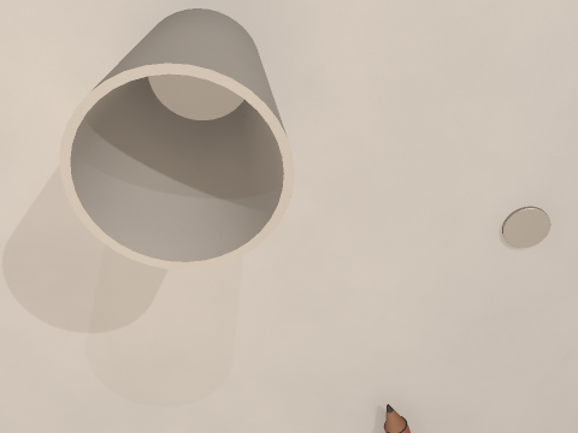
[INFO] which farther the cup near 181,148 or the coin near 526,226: The coin
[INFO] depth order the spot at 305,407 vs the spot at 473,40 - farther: The spot at 305,407
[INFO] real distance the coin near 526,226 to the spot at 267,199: 149 millimetres
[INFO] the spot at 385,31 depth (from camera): 274 millimetres
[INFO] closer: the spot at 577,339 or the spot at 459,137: The spot at 459,137
